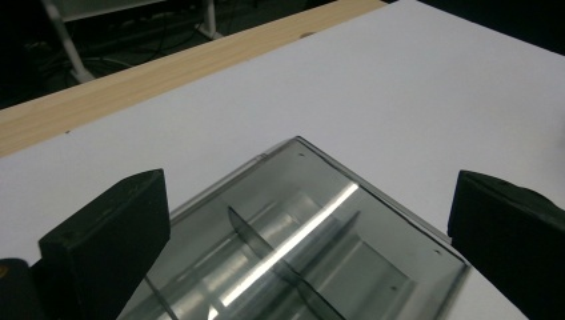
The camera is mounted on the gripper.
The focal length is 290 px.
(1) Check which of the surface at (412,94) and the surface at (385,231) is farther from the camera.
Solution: the surface at (412,94)
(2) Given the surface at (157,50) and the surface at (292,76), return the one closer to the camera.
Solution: the surface at (292,76)
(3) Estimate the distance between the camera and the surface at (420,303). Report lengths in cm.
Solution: about 18.0 centimeters
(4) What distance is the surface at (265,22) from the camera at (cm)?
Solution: about 192.4 centimeters
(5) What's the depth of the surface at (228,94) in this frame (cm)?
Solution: about 30.2 centimeters
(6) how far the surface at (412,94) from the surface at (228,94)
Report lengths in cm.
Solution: about 21.0 centimeters
